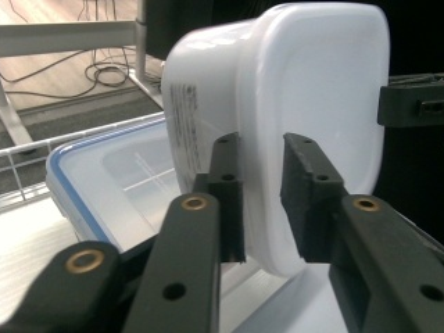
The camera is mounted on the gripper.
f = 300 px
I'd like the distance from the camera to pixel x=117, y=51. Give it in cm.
Maybe 221.5 centimetres.

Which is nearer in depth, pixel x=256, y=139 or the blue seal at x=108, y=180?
It looks like pixel x=256, y=139 is nearer.

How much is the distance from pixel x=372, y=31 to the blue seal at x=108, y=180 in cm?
They're about 17.7 centimetres apart.

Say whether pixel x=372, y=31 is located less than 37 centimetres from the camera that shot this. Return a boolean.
True

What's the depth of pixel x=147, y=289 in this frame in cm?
5.2 centimetres from the camera.

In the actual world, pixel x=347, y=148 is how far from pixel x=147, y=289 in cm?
About 15.8 centimetres, straight-line.

